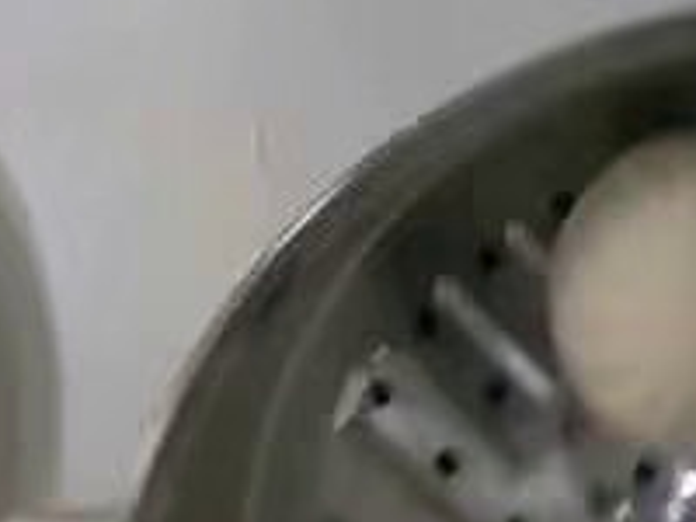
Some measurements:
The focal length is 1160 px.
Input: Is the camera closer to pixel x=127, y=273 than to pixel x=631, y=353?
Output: No
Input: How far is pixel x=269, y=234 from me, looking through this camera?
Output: 45.8 centimetres
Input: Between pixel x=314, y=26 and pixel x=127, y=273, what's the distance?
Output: 12.0 centimetres
